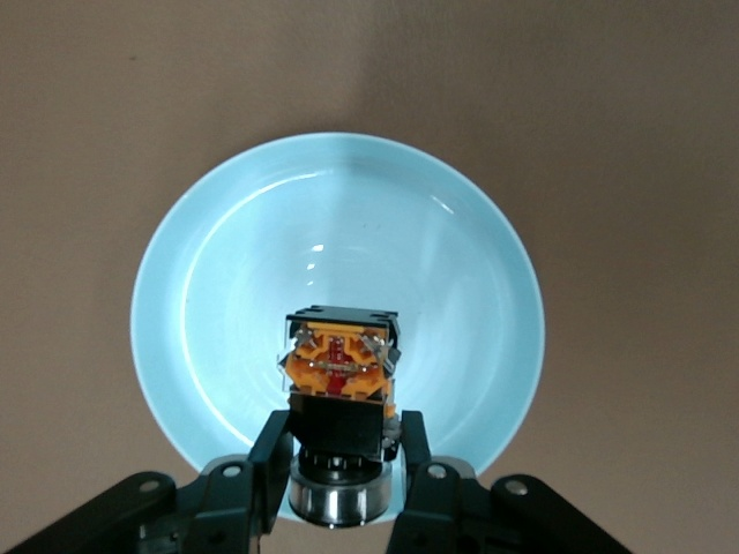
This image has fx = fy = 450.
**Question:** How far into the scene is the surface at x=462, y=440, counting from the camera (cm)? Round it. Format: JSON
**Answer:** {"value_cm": 22}

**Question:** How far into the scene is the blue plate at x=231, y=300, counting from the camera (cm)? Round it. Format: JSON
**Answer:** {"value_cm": 21}

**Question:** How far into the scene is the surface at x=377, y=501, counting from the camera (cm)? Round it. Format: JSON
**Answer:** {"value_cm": 14}

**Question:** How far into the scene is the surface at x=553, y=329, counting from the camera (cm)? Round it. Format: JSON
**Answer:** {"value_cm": 22}

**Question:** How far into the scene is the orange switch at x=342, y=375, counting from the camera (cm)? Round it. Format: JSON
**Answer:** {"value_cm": 14}

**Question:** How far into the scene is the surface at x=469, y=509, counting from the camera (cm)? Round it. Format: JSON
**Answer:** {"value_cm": 11}

